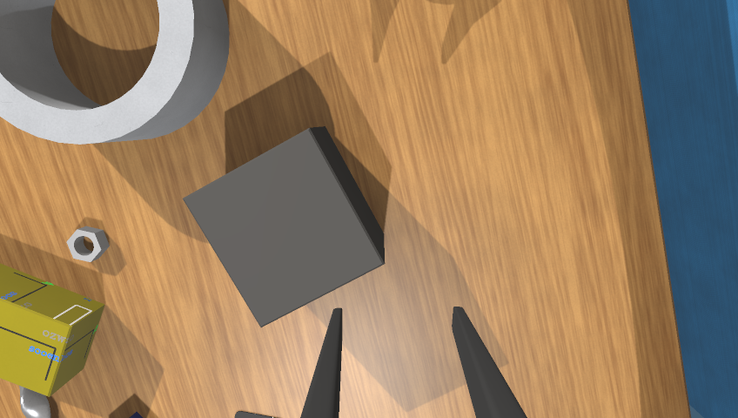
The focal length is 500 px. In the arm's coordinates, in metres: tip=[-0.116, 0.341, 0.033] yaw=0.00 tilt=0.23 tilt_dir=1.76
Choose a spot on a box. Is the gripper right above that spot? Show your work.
Box: pixel (290, 225)
Where the gripper would land: (389, 220)
Gap right in the image ≈ -0.041 m
Gap up in the image ≈ 0.010 m
Image right, in the arm's axes = (cos(yaw), sin(yaw)) = (cos(0.00), sin(0.00)) = (1.000, 0.000)
Image up, in the arm's axes = (-sin(yaw), cos(yaw)) = (0.000, 1.000)
Move = gap right · image right + gap up · image up = -0.041 · (1.000, 0.000) + 0.010 · (0.000, 1.000) = (-0.041, 0.010) m
Target = tip + move = (-0.116, 0.341) + (-0.041, 0.010) = (-0.157, 0.351) m
Distance to move = √((-0.041)² + 0.010²) = 0.042 m
Lined up (within 0.02 m)? 0.042 ≥ 0.02, so no
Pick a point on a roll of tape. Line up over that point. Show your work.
Roll of tape: pixel (137, 113)
Where the gripper would land: (389, 220)
Gap right in the image ≈ -0.106 m
Gap up in the image ≈ 0.055 m
Image right, in the arm's axes = (cos(yaw), sin(yaw)) = (cos(0.00), sin(0.00)) = (1.000, 0.000)
Image up, in the arm's axes = (-sin(yaw), cos(yaw)) = (0.000, 1.000)
Move = gap right · image right + gap up · image up = -0.106 · (1.000, 0.000) + 0.055 · (0.000, 1.000) = (-0.106, 0.055) m
Target = tip + move = (-0.116, 0.341) + (-0.106, 0.055) = (-0.222, 0.396) m
Distance to move = √((-0.106)² + 0.055²) = 0.119 m
Lined up to begin with (within 0.02 m)? 0.119 ≥ 0.02, so no
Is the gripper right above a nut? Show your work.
Nut: pixel (80, 247)
Where the gripper would land: (389, 220)
Gap right in the image ≈ -0.164 m
Gap up in the image ≈ -0.014 m
Image right, in the arm's axes = (cos(yaw), sin(yaw)) = (cos(0.00), sin(0.00)) = (1.000, 0.000)
Image up, in the arm's axes = (-sin(yaw), cos(yaw)) = (0.000, 1.000)
Move = gap right · image right + gap up · image up = -0.164 · (1.000, 0.000) + (-0.014) · (0.000, 1.000) = (-0.164, -0.014) m
Target = tip + move = (-0.116, 0.341) + (-0.164, -0.014) = (-0.280, 0.327) m
Distance to move = √((-0.164)² + (-0.014)²) = 0.165 m
Lined up (within 0.02 m)? 0.165 ≥ 0.02, so no
